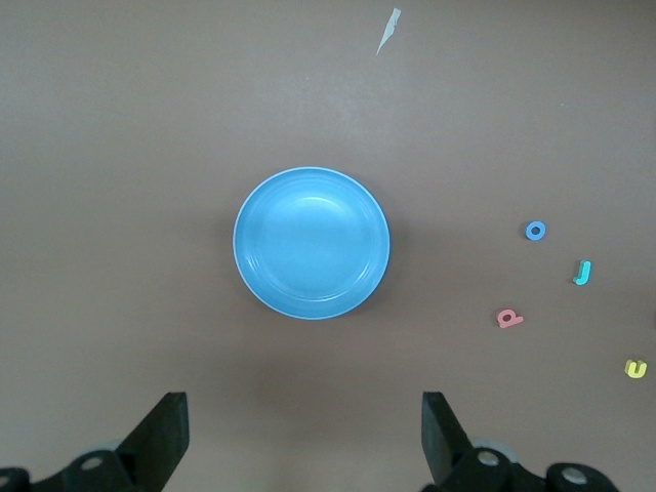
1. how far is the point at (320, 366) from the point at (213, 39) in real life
about 448 millimeters
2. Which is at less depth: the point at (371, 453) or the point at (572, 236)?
the point at (572, 236)
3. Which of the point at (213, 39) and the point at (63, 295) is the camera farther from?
the point at (63, 295)
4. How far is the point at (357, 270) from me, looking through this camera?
about 523 millimeters
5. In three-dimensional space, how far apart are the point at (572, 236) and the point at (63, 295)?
about 699 millimeters
